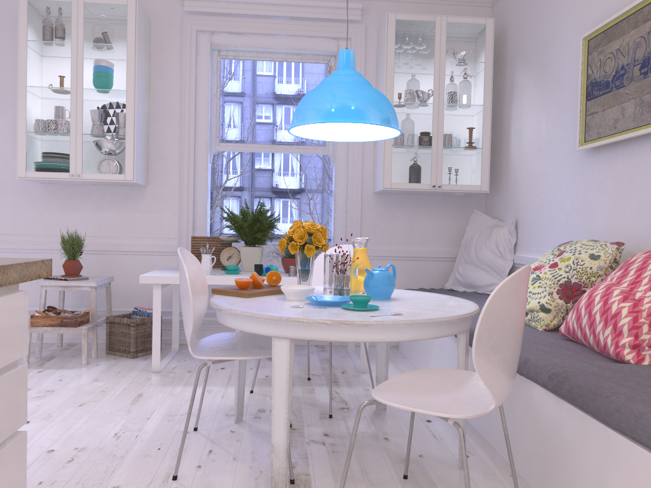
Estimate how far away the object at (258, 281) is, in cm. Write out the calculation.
Edges: (235, 281), (281, 277)
True span ≈ 21.7 cm
Span in the image = sqrt((281 - 235)^2 + (281 - 277)^2) = 46 px
Focal length ≈ 560 px
Distance = focal length * true span / span in the image = 560 * 21.7 / 46 = 264.2 cm
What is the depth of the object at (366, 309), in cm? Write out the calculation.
Edges: (341, 306), (379, 308)
True span ≈ 14.4 cm
Span in the image = sqrt((379 - 341)^2 + (308 - 306)^2) = 38 px
Distance = focal length * true span / span in the image = 560 * 14.4 / 38 = 212.2 cm
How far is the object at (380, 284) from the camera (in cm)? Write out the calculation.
Edges: (380, 265), (380, 299)
True span ≈ 15.1 cm
Span in the image = 299 - 265 = 34 px
Distance = focal length * true span / span in the image = 560 * 15.1 / 34 = 248.7 cm
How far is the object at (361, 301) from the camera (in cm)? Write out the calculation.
Edges: (349, 298), (371, 298)
True span ≈ 8.4 cm
Span in the image = 371 - 349 = 22 px
Distance = focal length * true span / span in the image = 560 * 8.4 / 22 = 213.8 cm
